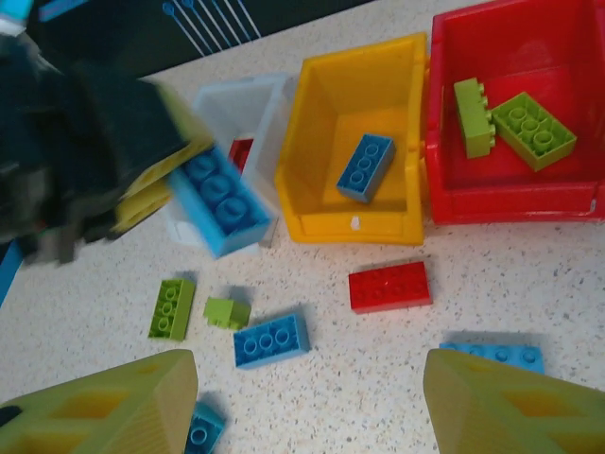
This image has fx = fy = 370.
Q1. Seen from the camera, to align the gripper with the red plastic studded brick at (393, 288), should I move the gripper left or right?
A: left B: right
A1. B: right

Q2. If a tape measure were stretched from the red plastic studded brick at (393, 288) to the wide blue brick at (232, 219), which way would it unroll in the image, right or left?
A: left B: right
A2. A: left

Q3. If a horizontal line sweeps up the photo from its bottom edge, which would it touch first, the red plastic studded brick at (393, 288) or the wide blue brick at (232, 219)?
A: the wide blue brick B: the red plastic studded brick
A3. B: the red plastic studded brick

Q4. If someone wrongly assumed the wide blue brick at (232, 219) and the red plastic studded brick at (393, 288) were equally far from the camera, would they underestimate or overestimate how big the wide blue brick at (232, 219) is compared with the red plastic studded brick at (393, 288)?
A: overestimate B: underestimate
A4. A: overestimate

